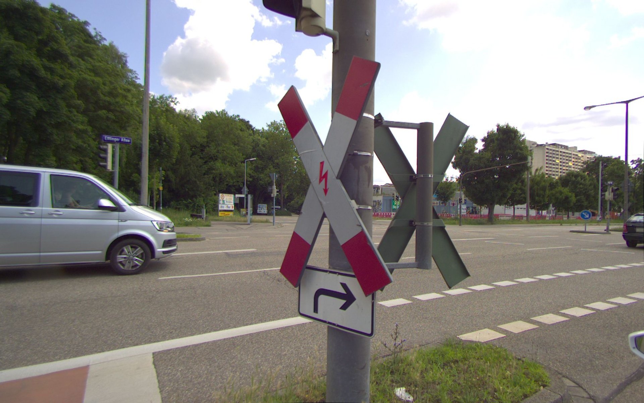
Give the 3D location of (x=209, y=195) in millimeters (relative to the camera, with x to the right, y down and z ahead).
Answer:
(-14320, -1040, 41049)

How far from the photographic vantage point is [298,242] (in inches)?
445

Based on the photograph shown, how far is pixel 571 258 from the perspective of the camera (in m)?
9.37

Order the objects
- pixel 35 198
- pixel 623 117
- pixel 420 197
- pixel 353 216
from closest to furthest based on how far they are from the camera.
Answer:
pixel 353 216 → pixel 420 197 → pixel 35 198 → pixel 623 117

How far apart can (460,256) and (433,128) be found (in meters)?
8.05

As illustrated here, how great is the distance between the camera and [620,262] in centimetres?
878

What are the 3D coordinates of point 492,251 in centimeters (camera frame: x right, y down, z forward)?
(537, 144, 1052)

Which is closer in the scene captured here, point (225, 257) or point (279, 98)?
point (279, 98)

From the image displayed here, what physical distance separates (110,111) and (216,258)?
2393 centimetres

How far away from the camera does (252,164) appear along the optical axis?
55.9 meters

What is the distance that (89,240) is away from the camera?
237 inches

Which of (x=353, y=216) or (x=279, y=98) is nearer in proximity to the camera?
(x=353, y=216)

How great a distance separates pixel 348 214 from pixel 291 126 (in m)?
0.65

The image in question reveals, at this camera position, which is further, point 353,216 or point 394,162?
point 394,162

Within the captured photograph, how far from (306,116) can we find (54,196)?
5.96m

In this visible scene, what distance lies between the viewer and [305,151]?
1.92m

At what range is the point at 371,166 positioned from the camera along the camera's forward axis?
202 cm

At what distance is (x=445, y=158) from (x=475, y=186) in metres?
43.1

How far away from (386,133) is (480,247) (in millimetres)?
10524

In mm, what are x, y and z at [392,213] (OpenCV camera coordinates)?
(486, 66, 2341)

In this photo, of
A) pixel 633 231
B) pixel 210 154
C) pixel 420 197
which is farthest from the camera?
pixel 210 154

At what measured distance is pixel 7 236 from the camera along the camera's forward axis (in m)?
5.45

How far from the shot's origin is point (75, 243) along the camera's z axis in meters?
5.95
